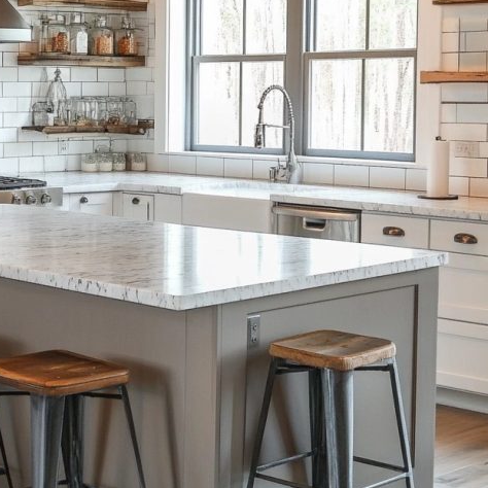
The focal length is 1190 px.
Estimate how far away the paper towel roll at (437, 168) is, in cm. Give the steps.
Opposite edges: (438, 137), (437, 199)
Actual size ≈ 30.6 cm
Apparent size = √((438 - 437)² + (199 - 137)²) = 62 px
Depth = focal length · actual size / apparent size = 1190 · 30.6 / 62 = 587.3 cm
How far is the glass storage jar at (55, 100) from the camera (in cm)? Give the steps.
Opposite edges: (57, 68), (57, 126)
Actual size ≈ 36.6 cm
Apparent size = 126 - 68 = 58 px
Depth = focal length · actual size / apparent size = 1190 · 36.6 / 58 = 750.9 cm
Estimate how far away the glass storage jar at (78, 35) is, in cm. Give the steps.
Opposite edges: (79, 13), (78, 56)
Actual size ≈ 27.3 cm
Apparent size = √((79 - 78)² + (56 - 13)²) = 43 px
Depth = focal length · actual size / apparent size = 1190 · 27.3 / 43 = 755.5 cm
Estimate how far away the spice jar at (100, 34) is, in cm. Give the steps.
Opposite edges: (102, 16), (102, 56)
Actual size ≈ 25.7 cm
Apparent size = 56 - 16 = 40 px
Depth = focal length · actual size / apparent size = 1190 · 25.7 / 40 = 764.6 cm
